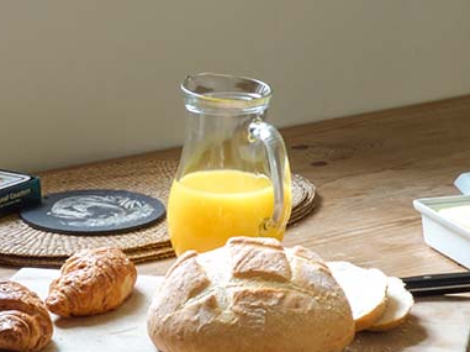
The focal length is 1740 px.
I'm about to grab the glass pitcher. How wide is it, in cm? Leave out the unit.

11

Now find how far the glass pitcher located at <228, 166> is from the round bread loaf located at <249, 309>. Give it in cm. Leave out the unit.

25

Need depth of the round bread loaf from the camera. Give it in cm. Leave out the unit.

152

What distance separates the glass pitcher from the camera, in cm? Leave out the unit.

173

